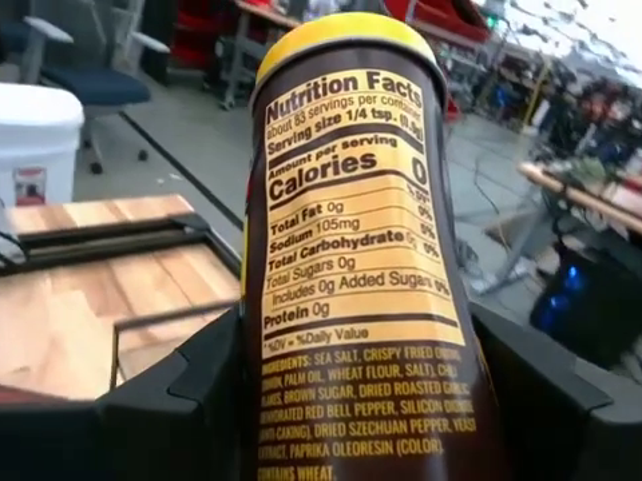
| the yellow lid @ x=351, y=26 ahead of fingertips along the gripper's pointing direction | 0.6 in. |
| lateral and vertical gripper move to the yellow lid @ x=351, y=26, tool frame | Left: 0.1 in; up: 2.7 in. |
